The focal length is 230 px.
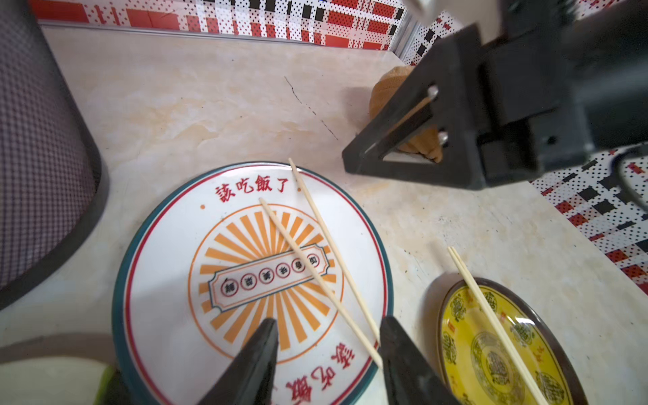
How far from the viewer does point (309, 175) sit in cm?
24.2

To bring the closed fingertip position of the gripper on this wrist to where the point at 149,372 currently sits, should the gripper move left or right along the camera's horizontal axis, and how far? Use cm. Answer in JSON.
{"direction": "left", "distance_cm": 10.0}

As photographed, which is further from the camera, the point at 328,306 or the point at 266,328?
the point at 328,306

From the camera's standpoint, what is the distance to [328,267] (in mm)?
210

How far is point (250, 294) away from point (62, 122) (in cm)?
16.1

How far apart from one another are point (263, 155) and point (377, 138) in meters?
0.168

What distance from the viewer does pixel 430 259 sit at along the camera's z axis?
0.261 meters

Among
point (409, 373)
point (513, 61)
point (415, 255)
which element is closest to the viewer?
point (409, 373)

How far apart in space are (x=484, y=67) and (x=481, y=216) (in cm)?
29.7

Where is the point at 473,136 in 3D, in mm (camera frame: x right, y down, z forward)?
(63, -26, 99)

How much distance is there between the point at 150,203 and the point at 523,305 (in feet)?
1.248

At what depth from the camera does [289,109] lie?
329 millimetres

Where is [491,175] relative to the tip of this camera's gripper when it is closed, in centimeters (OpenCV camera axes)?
(7.1, -6.0, 0.3)

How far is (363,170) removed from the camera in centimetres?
14.4

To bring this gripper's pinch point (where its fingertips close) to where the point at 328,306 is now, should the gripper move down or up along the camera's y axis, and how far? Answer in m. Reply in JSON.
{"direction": "down", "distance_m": 0.033}

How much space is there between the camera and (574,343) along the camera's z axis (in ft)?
0.854

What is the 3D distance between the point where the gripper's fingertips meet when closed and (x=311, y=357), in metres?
0.091

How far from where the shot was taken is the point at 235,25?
42.7 centimetres

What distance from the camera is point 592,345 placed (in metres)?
0.267

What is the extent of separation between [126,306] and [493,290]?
12.67 inches

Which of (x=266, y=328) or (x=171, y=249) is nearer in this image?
(x=266, y=328)

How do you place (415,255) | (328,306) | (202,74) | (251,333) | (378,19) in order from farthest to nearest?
(378,19)
(202,74)
(415,255)
(328,306)
(251,333)

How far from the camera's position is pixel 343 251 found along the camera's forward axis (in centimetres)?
22.3

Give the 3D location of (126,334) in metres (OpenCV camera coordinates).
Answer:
(-0.116, 0.072, 0.131)

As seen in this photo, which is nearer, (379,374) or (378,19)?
(379,374)

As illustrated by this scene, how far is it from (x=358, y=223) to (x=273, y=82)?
10.10 inches

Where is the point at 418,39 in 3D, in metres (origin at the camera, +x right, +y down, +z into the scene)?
(0.243, -0.401, 0.607)
